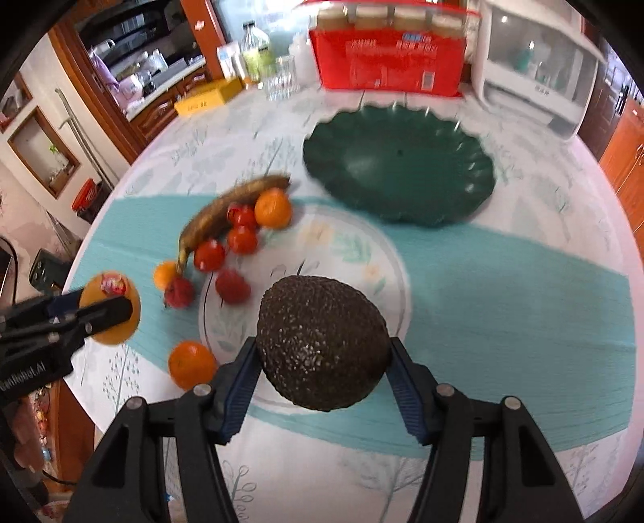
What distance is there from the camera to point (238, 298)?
0.21 meters

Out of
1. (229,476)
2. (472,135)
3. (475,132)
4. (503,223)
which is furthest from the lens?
(475,132)

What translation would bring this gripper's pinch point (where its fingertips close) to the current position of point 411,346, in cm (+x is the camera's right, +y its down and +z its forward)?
(7.1, 2.1, 5.7)

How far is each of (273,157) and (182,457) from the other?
0.35 m

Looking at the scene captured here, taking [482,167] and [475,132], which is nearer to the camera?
[482,167]

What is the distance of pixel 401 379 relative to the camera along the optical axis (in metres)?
0.09

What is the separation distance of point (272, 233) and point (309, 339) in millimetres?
182

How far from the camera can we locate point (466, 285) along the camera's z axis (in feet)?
0.66

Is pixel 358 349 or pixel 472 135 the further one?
pixel 472 135

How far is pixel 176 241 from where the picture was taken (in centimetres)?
27.9

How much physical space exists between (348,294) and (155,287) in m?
0.26

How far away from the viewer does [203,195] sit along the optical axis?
0.31 m

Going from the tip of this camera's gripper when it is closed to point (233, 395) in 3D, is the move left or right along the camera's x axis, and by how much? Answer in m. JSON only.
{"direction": "left", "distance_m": 0.032}

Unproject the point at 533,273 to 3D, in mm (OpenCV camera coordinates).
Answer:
(222, -3, 189)

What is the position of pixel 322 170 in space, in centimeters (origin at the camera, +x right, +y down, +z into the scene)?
(-0.1, -12.1, 26.2)

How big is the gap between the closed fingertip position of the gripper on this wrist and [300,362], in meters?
0.04

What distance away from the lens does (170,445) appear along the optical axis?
0.559 ft

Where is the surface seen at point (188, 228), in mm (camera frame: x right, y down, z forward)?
(-145, -52, 234)

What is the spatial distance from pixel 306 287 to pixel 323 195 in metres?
0.18

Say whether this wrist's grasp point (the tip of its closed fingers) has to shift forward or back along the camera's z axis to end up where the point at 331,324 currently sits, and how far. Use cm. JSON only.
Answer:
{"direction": "back", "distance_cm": 3.2}

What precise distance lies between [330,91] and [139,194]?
1.423 feet

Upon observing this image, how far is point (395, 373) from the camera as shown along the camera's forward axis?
0.10 m

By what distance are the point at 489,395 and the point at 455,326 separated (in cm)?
7.1

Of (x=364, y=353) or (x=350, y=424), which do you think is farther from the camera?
(x=350, y=424)

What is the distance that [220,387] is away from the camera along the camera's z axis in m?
0.08

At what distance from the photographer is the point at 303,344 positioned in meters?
0.09

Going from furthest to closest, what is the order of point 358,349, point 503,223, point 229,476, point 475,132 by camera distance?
point 475,132, point 503,223, point 229,476, point 358,349
